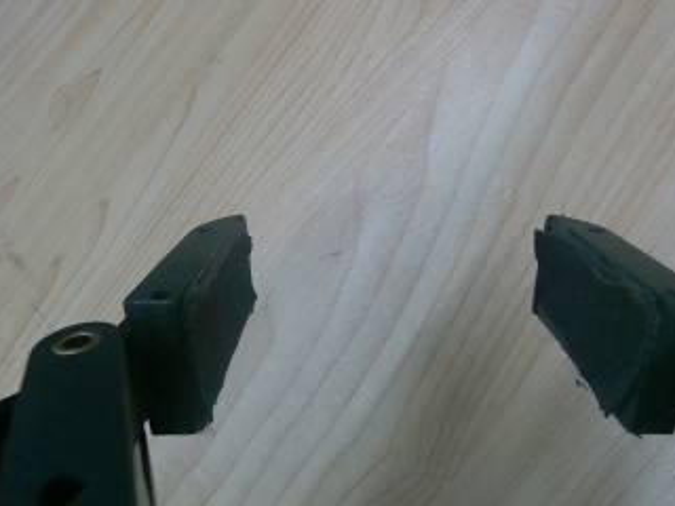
Operator: I'm checking: the spot at 492,93 further than 8.2 inches from the camera?
Robot: nope
Operator: Check: the spot at 589,456 nearer than 9.4 inches to camera?
Robot: yep
Operator: Depth reading at the spot at 532,43? In inches, please. No need to be exact. Tell me briefly.
Robot: It's about 6 inches away.
Operator: How far is it from the spot at 266,161 over to the spot at 89,370? In inches, please. No need to be exact. Tell me briefly.
Robot: Just about 5 inches.
Operator: distance from camera to the spot at 30,317? In inches, please. No need to be exact. Tell me briefly.
Robot: About 8 inches from the camera.
Operator: Determine the additional camera distance of the spot at 211,74 over the spot at 89,370. In inches, please. No need to be exact. Tell me briefly.
Robot: The gap is 6 inches.
Operator: What distance is the spot at 266,161 from the camera at? In inches, please. No need to be exact. Tell me briefly.
Robot: It's about 7 inches away.
